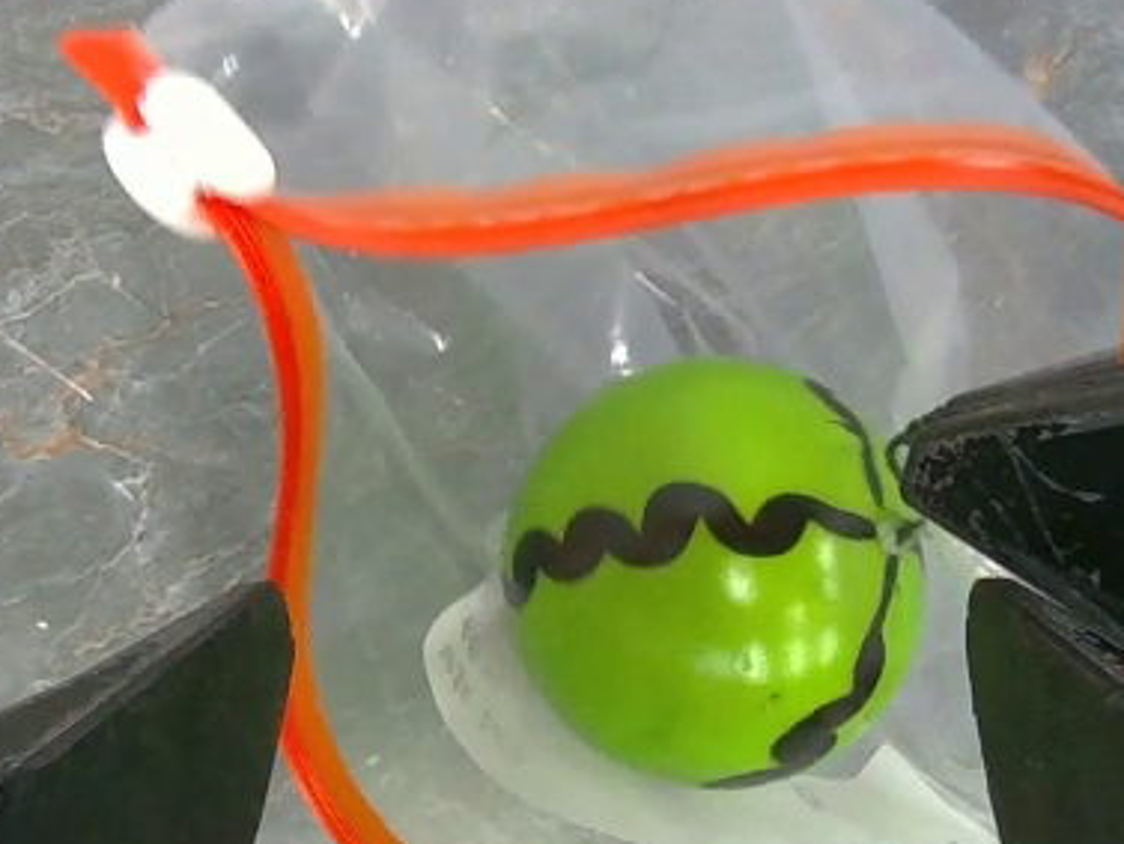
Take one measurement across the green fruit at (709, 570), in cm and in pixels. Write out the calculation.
Physical size ~ 7.8 cm
Edge pixels: (623, 382), (799, 767)
Apparent size = sqrt((799 - 623)**2 + (767 - 382)**2) = 423 px
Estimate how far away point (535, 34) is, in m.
0.357
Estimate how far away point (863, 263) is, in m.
0.392
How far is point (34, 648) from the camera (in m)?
0.277
